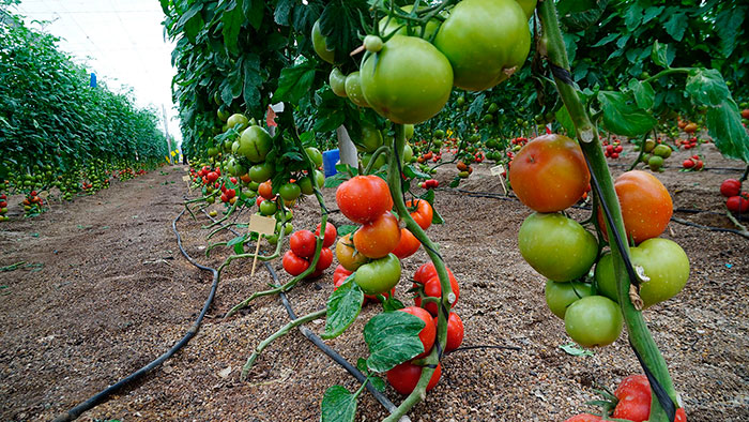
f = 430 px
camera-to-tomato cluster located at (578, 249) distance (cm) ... 39.8
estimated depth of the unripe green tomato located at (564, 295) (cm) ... 43.1
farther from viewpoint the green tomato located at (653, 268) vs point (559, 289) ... point (559, 289)
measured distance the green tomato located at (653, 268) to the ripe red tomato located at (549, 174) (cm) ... 11.8
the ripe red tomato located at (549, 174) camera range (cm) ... 39.7
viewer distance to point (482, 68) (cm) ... 35.7
